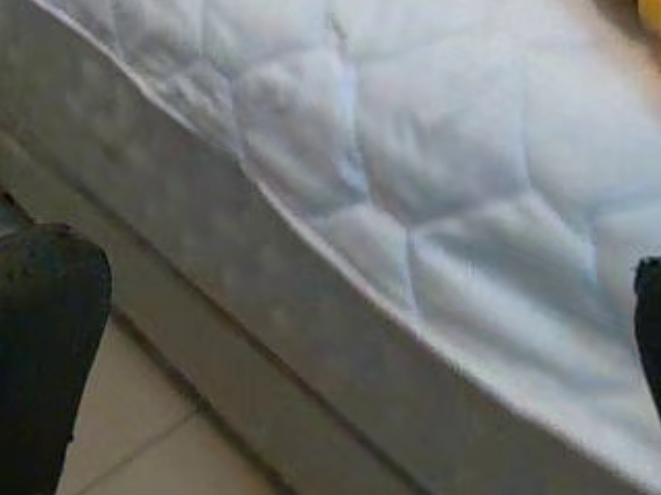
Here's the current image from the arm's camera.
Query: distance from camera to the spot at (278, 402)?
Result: approximately 79.5 centimeters
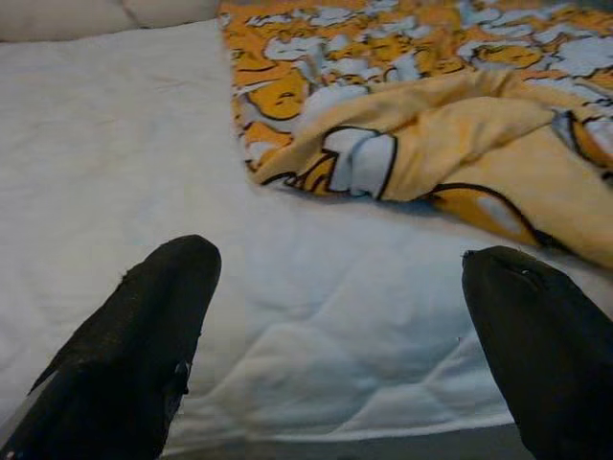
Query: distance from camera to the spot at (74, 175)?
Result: approximately 51.6 centimeters
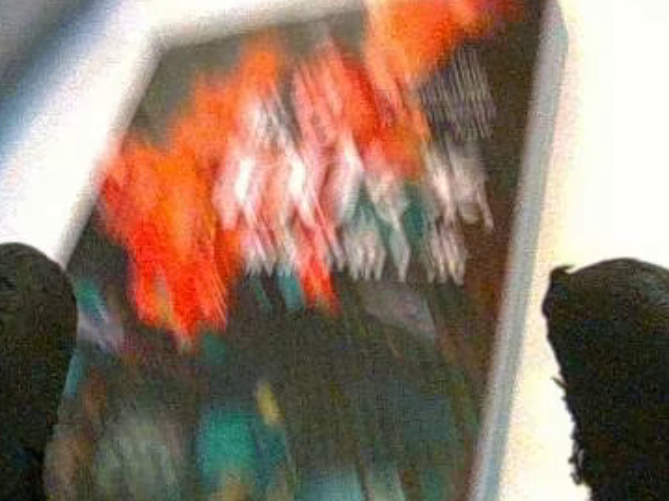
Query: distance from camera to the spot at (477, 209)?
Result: approximately 19.5 centimeters
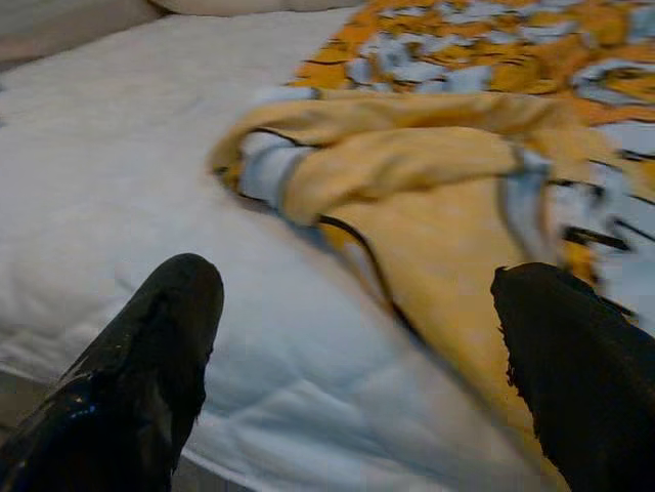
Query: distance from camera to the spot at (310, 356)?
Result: approximately 31.0 centimeters
